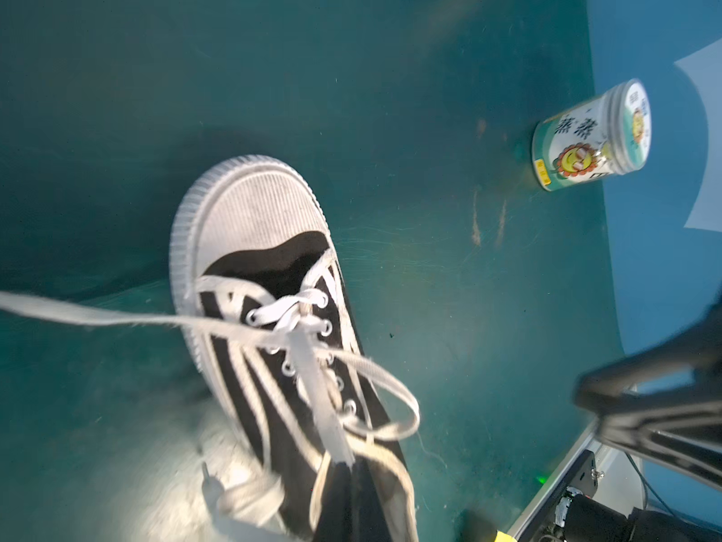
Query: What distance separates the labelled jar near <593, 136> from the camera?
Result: 32.9 cm
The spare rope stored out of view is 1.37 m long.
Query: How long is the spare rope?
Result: The spare rope is 1.37 m long.
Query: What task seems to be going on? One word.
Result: Lacing
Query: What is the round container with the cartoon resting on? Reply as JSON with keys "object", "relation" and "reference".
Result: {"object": "container", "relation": "on", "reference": "green surface"}
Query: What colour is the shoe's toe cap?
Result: The shoe's toe cap is white.
